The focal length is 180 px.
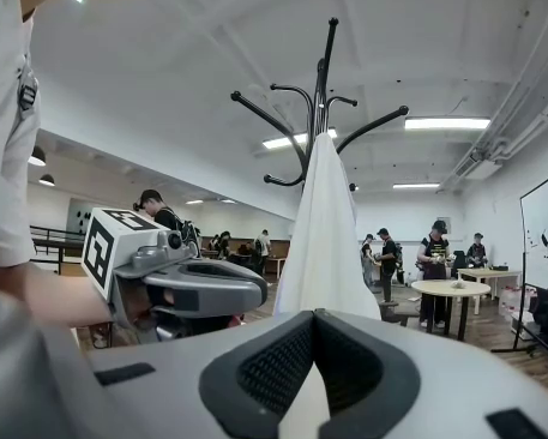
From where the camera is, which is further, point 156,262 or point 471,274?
point 471,274

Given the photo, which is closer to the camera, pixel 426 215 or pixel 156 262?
pixel 156 262

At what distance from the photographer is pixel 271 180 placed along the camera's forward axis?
44.9 centimetres

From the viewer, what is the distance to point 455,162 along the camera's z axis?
300.2 centimetres

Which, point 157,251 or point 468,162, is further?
point 468,162

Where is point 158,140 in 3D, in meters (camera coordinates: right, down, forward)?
(-1.914, -1.253, 2.736)

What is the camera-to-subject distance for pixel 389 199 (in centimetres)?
490.8

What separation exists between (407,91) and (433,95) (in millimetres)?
464

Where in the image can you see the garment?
(321,229)

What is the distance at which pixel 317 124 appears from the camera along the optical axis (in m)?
0.392

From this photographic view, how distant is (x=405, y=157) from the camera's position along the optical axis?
11.696 feet

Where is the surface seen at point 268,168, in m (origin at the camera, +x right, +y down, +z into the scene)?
(-0.190, -1.418, 5.051)

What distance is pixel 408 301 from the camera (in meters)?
3.072

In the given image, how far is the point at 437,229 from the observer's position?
2.035m

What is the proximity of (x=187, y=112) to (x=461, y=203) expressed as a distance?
7345mm

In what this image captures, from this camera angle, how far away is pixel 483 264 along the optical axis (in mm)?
2213

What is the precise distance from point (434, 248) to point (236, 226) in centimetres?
551.9

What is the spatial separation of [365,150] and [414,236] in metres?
3.104
